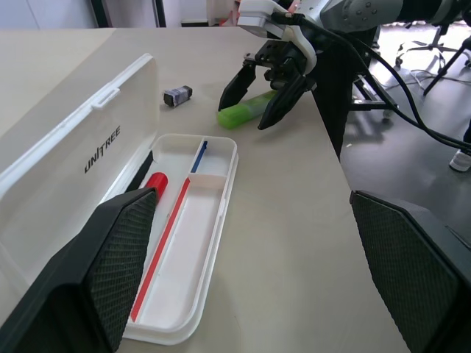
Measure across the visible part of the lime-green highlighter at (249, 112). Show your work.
Real size ≈ 2.1 cm
Edge pixels: (245, 102), (252, 119)
Size in the image = √((252 - 245)² + (119 - 102)²) = 18 px
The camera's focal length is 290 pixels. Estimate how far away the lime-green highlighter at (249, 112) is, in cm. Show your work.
Depth = focal length · real size / size in the image = 290 · 2.1 / 18 = 33.8 cm
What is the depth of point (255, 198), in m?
0.242
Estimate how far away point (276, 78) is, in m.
0.328
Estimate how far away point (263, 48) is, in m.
0.331
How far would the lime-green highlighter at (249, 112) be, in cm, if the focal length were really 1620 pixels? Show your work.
Depth = focal length · real size / size in the image = 1620 · 2.1 / 18 = 189.0 cm
